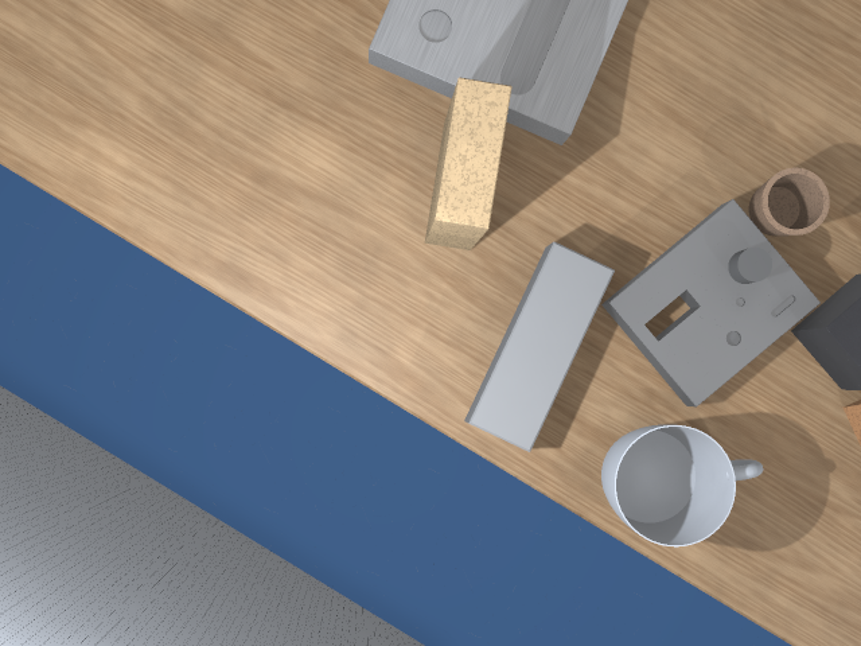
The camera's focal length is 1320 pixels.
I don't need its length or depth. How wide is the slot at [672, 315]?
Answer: 16 millimetres.
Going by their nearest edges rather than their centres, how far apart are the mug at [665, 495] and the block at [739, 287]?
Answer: 21 millimetres.
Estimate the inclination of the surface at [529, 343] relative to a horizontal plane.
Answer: 0 degrees.
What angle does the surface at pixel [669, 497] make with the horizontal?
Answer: 0 degrees.
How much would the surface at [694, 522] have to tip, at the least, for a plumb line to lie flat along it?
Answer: 4 degrees.
